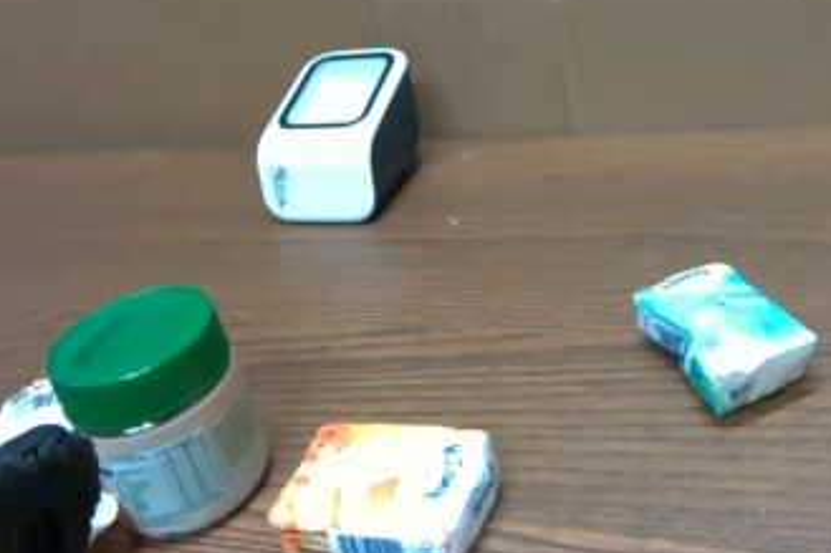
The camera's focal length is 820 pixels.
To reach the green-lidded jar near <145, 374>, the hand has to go left.
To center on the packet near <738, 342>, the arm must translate right.
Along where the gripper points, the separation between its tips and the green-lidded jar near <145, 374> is 172 millimetres.
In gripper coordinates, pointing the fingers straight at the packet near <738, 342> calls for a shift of 93 millimetres right and 138 millimetres down.
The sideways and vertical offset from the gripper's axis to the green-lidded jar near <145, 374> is 139 millimetres left and 124 millimetres down.
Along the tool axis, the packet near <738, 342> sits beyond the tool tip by 214 millimetres.
